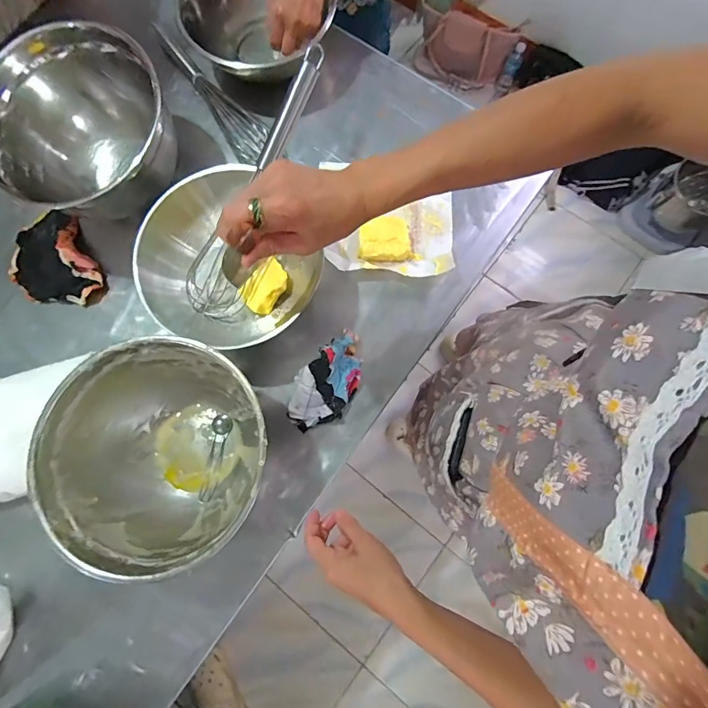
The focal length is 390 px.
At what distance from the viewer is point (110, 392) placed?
1.593ft

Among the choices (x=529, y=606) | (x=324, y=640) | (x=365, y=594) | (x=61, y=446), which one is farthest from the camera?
(x=324, y=640)

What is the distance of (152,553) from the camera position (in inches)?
17.74

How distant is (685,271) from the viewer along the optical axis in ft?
0.70

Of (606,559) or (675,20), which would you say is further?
(675,20)

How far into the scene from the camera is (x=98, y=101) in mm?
541

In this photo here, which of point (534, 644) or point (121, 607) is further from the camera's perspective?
point (121, 607)

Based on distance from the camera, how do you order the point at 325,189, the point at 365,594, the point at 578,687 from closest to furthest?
the point at 578,687, the point at 325,189, the point at 365,594

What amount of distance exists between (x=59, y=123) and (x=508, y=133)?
60.4 centimetres

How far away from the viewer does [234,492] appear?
20.89 inches

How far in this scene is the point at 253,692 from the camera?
1.13 metres

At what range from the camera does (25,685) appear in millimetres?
493

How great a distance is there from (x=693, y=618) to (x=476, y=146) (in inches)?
11.59

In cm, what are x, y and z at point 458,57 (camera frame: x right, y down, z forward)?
(40.1, -113.9, 147.5)

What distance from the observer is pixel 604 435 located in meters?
0.22

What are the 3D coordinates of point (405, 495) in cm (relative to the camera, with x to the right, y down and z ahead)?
(16.2, 44.8, 126.7)

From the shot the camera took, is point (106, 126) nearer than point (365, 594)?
No

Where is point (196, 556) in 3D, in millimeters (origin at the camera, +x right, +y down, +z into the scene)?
(-163, 209, 412)

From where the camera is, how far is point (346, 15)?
78.7cm

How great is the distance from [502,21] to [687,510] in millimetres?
2026

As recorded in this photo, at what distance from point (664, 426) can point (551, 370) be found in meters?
0.20

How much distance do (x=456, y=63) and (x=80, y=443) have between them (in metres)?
1.78

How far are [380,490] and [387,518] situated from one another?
0.08 metres
